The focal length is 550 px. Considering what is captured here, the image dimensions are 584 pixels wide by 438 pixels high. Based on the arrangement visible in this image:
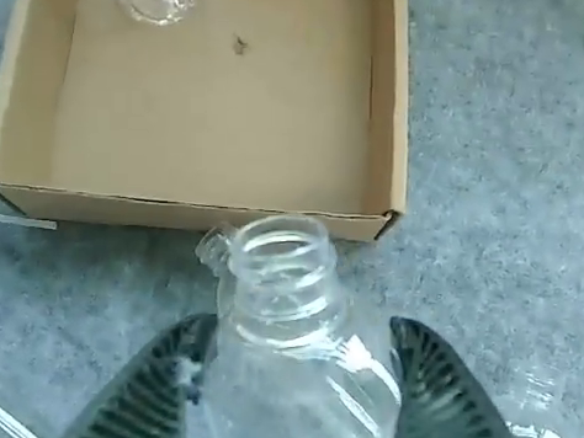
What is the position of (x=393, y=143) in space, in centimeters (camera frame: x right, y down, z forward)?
(3.9, -2.9, 21.2)

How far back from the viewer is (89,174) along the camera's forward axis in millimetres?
245

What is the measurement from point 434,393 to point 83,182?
0.191 metres

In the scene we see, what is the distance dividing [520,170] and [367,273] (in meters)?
0.091

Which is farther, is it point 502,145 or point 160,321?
point 502,145

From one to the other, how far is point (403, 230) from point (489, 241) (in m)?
0.040

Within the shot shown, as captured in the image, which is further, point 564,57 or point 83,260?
point 564,57

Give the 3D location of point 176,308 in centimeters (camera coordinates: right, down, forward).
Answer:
(-4.7, 3.7, 23.1)

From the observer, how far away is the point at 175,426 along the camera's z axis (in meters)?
0.092

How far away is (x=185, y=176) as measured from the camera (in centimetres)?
24.6

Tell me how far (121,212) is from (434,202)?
13.5cm

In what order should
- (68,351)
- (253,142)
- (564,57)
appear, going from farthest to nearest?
1. (564,57)
2. (253,142)
3. (68,351)

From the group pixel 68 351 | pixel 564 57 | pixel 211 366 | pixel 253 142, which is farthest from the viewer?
pixel 564 57

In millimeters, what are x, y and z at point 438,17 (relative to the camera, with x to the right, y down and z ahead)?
(74, -103, 281)

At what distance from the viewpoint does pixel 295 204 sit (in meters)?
0.245

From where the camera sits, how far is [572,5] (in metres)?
0.289

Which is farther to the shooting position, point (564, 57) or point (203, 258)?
point (564, 57)

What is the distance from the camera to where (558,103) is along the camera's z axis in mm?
270

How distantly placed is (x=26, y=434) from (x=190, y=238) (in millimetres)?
96

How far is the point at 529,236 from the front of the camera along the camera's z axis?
0.814 feet

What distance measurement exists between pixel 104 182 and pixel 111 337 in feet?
0.217

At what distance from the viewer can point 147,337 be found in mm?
227

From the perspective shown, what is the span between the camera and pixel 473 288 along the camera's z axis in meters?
0.240
